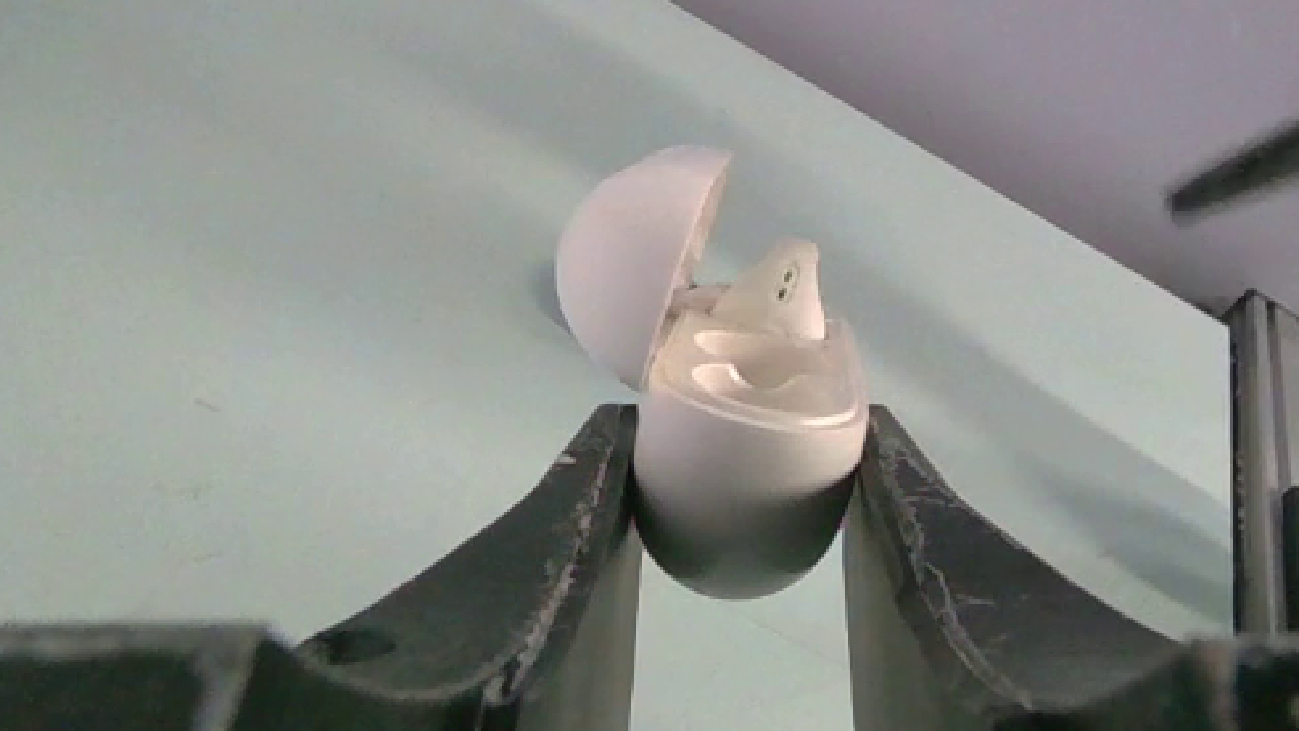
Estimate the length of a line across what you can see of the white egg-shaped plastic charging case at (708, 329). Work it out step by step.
Real span: about 4.8 cm
Endpoints: (648, 158), (796, 576)
Apparent span = sqrt((796 - 648)^2 + (576 - 158)^2) = 443 px
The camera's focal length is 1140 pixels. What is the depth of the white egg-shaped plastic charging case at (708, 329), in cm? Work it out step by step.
Depth = focal length * real span / apparent span = 1140 * 4.8 / 443 = 12.4 cm
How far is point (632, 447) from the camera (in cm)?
12.5
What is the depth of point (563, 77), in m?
0.696
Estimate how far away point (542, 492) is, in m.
0.110
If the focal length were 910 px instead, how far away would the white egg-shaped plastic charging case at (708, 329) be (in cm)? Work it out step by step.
Depth = focal length * real span / apparent span = 910 * 4.8 / 443 = 9.9 cm
